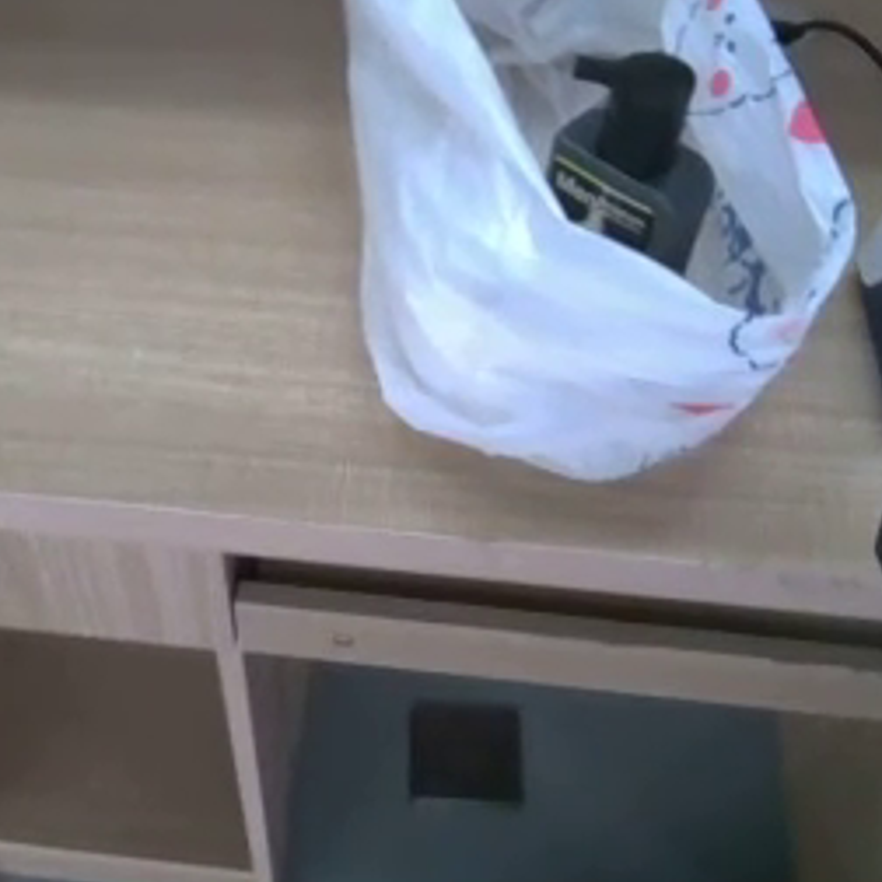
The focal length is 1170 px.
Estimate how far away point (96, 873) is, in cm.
108.6
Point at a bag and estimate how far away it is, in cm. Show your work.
Location: (575, 358)
Edges: (366, 210), (841, 178)
Span in pixels = sqrt((841 - 366)^2 + (210 - 178)^2) = 476 px
Physical span ≈ 19.1 cm
Distance = focal length * physical span / span in pixels = 1170 * 19.1 / 476 = 46.9 cm
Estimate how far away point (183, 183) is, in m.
0.596
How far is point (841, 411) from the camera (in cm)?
51.8
